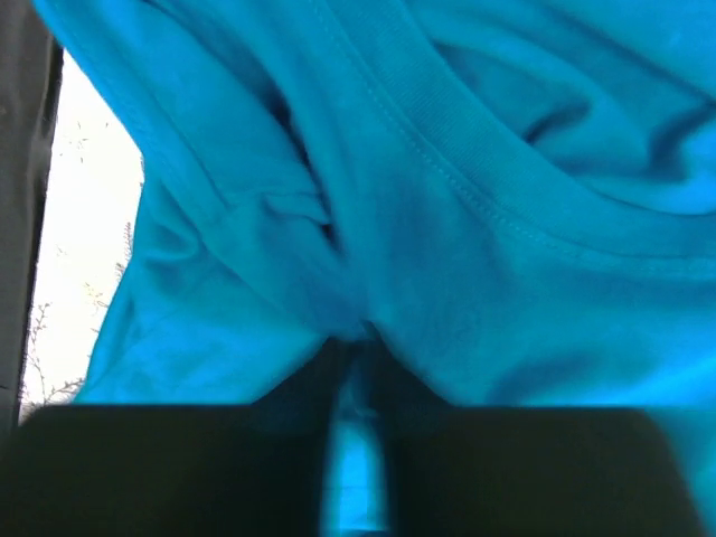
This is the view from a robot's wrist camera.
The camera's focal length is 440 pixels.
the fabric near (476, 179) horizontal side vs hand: right
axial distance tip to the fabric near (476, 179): 1.8 cm
